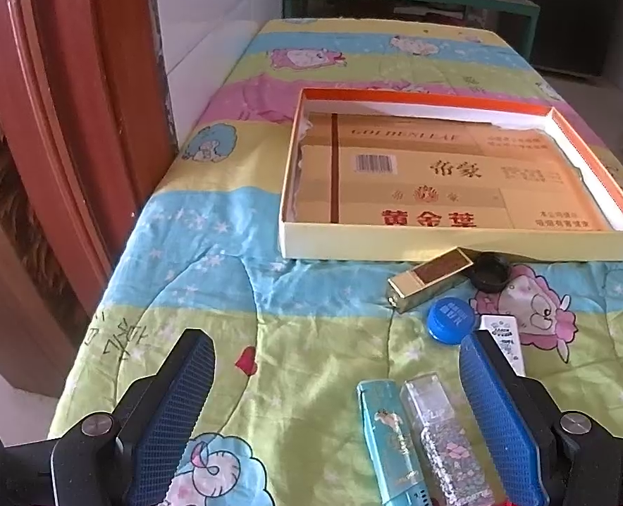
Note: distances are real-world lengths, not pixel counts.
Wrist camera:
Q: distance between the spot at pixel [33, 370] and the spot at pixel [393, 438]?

Roughly 0.729 meters.

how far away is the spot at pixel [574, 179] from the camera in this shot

It's 0.375 meters away.

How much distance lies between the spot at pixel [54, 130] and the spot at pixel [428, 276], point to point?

0.314 meters or so.

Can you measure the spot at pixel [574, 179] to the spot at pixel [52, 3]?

They're about 0.490 meters apart.

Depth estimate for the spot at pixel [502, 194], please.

It's 0.355 meters away.

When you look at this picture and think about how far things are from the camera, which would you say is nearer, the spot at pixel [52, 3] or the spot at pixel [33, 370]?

That would be the spot at pixel [52, 3].

